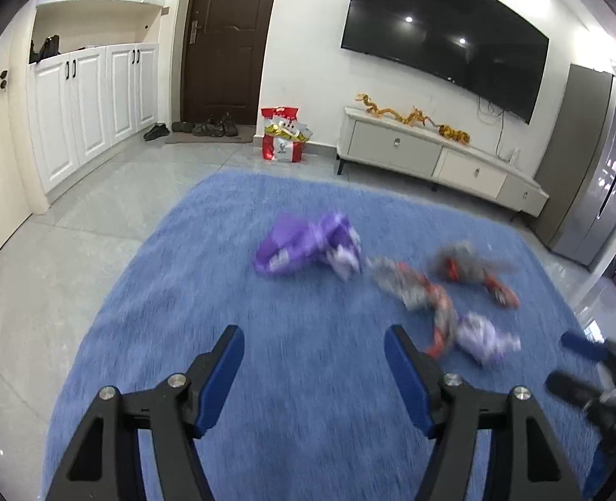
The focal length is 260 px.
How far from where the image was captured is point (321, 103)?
1553 mm

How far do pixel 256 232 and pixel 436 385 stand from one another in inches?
8.94

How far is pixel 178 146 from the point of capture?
1744mm

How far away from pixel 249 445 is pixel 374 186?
1.570 meters

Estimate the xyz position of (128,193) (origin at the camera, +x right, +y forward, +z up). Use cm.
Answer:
(-101.1, 117.5, 33.0)

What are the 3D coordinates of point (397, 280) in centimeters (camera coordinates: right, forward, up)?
(8.4, 22.9, -2.8)

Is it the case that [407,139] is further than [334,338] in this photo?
Yes

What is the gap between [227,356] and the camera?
8.9 cm

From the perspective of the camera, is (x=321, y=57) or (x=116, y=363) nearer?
(x=116, y=363)

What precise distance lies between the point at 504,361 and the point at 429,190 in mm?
1702

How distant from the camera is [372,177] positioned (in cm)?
163.3

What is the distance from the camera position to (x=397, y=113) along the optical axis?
4.741 feet

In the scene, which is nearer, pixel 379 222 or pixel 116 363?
pixel 116 363

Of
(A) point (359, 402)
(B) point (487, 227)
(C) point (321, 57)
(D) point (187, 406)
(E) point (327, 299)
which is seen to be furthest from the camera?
(C) point (321, 57)

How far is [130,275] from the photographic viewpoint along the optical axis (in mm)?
197

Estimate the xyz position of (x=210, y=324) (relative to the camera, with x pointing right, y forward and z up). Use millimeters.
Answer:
(-73, 178, -55)

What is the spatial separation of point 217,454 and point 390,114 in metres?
1.817

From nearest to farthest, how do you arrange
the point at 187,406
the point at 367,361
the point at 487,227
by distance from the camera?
the point at 187,406 → the point at 367,361 → the point at 487,227

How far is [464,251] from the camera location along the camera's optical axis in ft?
0.695

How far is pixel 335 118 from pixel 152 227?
4.383 ft

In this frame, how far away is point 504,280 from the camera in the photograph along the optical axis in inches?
10.46

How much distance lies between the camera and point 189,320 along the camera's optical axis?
6.97 inches

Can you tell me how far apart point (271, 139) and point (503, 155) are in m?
1.822
